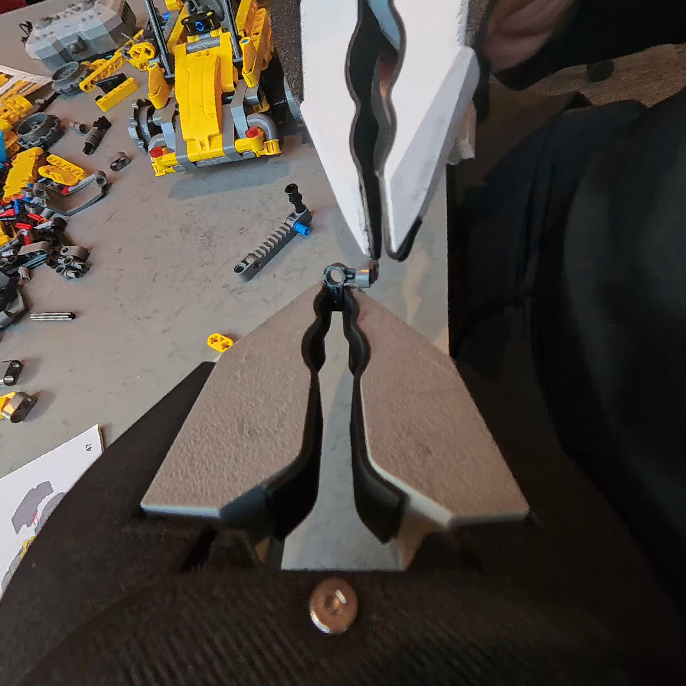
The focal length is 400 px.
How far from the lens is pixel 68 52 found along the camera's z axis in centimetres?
38.1

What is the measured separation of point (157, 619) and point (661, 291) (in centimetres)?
18.4

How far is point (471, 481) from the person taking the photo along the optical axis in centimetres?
7.0

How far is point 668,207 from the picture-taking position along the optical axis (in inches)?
5.98

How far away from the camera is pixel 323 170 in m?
0.245

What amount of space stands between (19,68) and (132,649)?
63.4cm

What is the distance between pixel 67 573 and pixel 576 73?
154.0 centimetres

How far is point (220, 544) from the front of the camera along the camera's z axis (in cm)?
6.0

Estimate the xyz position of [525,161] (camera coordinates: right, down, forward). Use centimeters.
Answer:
(13.8, -13.9, 30.0)

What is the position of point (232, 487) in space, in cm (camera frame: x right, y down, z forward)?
(-1.9, 2.4, 6.9)

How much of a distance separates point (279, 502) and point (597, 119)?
36.0cm

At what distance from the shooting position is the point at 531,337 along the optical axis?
255 mm

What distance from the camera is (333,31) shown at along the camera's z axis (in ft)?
0.453

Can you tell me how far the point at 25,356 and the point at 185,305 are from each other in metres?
0.104

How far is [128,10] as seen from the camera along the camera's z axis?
0.386 m

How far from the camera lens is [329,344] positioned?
0.190 meters

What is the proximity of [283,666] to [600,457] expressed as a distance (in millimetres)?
197

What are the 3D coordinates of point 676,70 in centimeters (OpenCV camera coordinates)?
(90.4, -74.4, 106.4)
